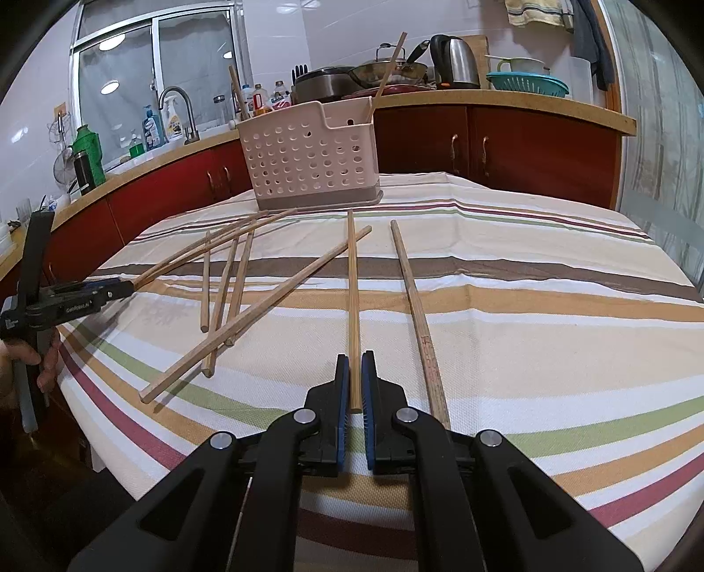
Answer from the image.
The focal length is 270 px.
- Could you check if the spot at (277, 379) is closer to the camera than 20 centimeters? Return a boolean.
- true
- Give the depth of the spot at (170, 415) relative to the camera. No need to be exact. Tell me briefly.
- The depth of the spot at (170, 415) is 12 centimeters.
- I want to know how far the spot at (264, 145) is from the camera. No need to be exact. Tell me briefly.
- Looking through the camera, the spot at (264, 145) is about 31 centimeters away.
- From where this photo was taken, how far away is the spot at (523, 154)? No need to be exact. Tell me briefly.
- The estimated depth of the spot at (523, 154) from the camera is 47 centimeters.
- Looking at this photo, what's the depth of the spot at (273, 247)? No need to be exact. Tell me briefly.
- The estimated depth of the spot at (273, 247) from the camera is 27 centimeters.
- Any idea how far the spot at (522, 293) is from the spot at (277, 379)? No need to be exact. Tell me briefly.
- The distance separating the spot at (522, 293) and the spot at (277, 379) is roughly 16 centimeters.
